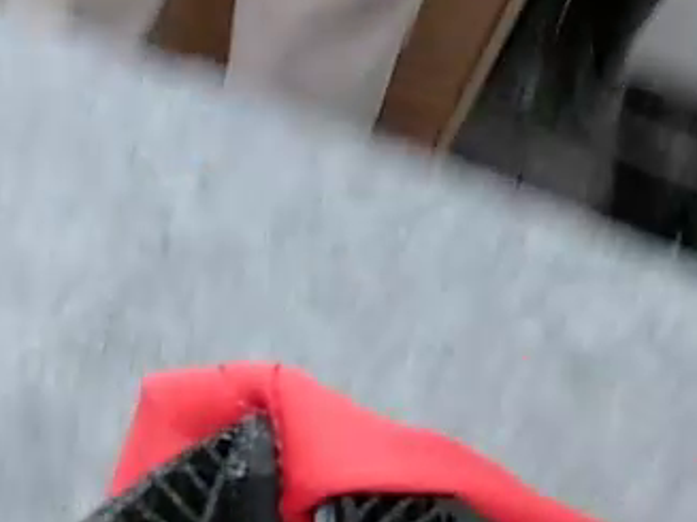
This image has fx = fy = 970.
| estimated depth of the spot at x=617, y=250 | 35.9 cm |
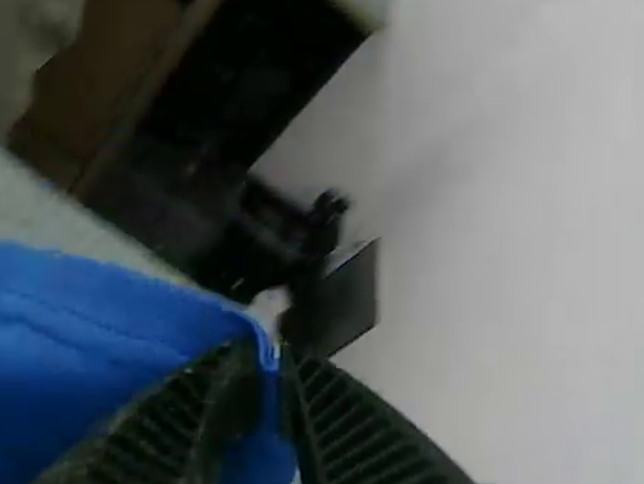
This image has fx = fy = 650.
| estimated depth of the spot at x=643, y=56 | 76.6 cm |
